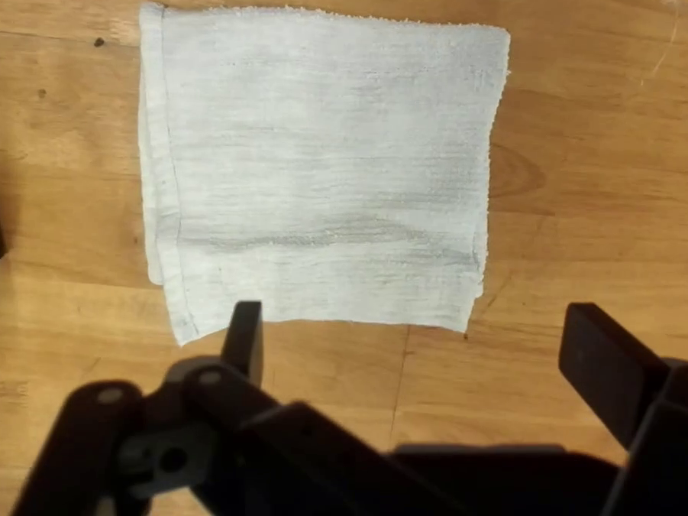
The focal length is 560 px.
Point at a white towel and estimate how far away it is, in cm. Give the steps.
Pixel: (318, 111)
Edges: (142, 173), (488, 183)
Apparent size = sqrt((488 - 142)^2 + (183 - 173)^2) = 346 px
Physical size ≈ 22.1 cm
Distance = focal length * physical size / apparent size = 560 * 22.1 / 346 = 35.8 cm
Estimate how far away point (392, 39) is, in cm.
33.3
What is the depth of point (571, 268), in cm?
38.2
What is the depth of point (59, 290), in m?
0.379
